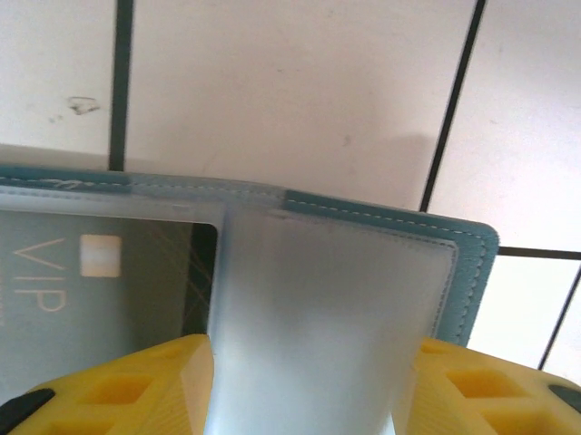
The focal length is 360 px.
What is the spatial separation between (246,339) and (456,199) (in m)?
0.089

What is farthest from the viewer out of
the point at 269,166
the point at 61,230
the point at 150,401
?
the point at 269,166

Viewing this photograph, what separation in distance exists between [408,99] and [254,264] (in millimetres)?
70

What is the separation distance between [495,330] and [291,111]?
136mm

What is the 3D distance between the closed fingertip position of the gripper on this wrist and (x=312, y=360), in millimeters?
7

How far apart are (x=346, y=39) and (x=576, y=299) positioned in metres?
0.170

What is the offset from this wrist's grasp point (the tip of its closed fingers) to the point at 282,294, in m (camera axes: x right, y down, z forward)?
(-0.004, -0.015, 0.003)

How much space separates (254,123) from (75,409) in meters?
0.077

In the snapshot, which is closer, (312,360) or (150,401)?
(150,401)

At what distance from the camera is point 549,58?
12.5 cm

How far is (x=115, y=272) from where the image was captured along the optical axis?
0.088 m

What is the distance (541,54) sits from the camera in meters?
0.124

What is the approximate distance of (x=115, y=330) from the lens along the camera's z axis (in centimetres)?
9.3

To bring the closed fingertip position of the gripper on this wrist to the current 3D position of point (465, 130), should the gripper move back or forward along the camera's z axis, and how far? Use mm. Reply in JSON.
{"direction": "forward", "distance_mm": 30}

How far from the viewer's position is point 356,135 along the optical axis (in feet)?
0.365

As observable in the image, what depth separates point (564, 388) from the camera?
62mm

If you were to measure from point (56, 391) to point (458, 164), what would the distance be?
0.428 ft

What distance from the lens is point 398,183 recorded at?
0.121 meters

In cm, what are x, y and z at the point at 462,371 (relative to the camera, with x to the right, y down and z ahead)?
(3.4, 2.9, 6.9)

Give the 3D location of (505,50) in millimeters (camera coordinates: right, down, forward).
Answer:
(72, -57, 118)

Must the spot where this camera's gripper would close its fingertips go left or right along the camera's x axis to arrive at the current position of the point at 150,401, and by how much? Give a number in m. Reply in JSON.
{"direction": "left", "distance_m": 0.026}

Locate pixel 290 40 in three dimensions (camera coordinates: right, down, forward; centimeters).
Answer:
(0.0, -4.9, 9.7)

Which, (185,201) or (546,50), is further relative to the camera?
(546,50)

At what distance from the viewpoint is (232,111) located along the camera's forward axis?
0.322ft

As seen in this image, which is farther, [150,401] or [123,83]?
[123,83]

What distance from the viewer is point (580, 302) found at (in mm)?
175

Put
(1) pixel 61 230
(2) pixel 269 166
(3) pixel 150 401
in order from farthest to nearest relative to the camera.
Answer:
(2) pixel 269 166, (1) pixel 61 230, (3) pixel 150 401
